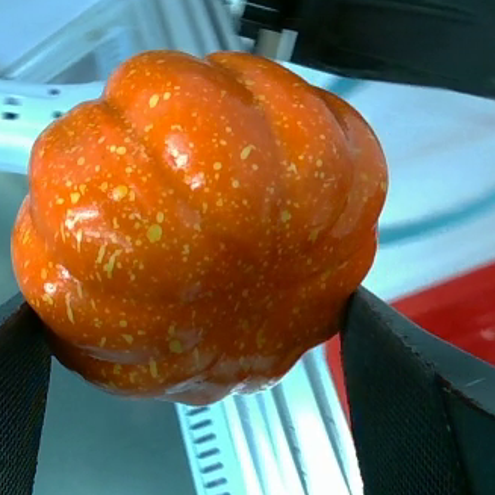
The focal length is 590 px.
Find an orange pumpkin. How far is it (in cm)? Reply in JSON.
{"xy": [194, 244], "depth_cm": 10.4}
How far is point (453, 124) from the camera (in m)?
0.444
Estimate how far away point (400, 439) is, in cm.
10.0
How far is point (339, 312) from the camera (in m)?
0.135
